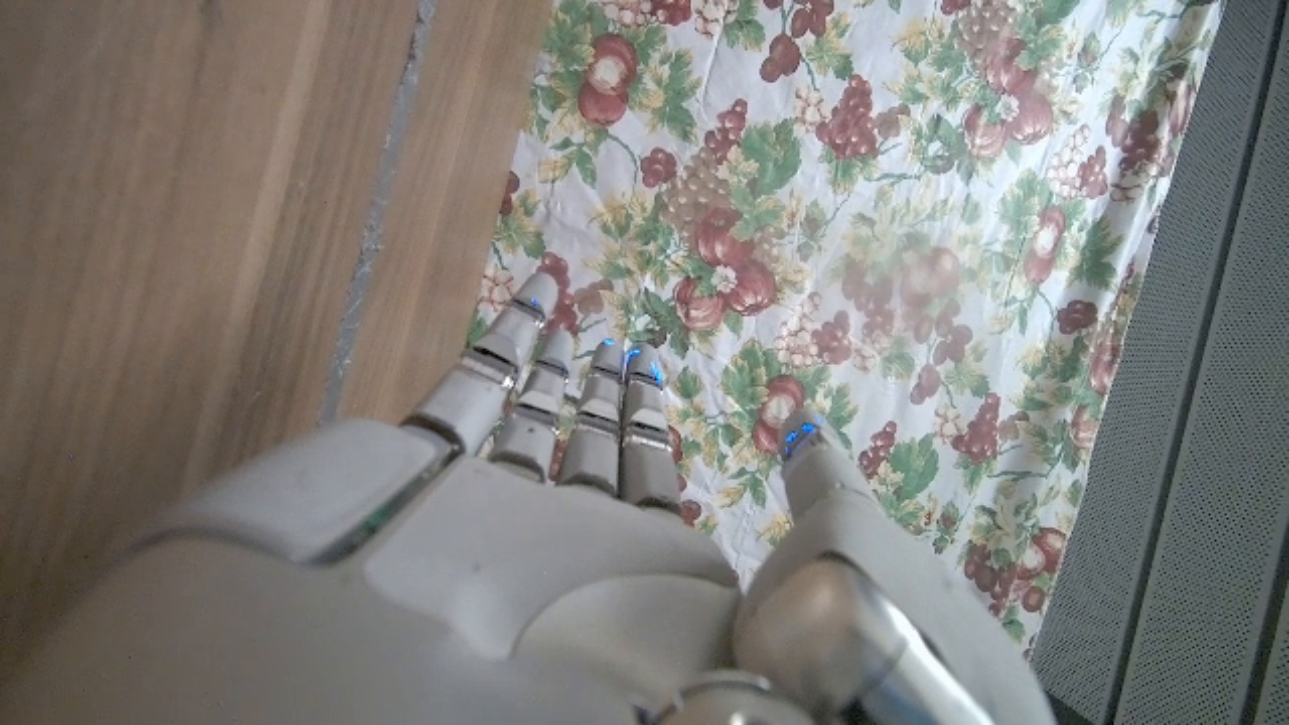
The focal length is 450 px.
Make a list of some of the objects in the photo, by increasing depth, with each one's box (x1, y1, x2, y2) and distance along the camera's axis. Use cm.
1. floral fabric cloth: [471, 0, 1219, 646], 57.9 cm
2. gray perforated metal panel: [1033, 0, 1279, 721], 113.6 cm

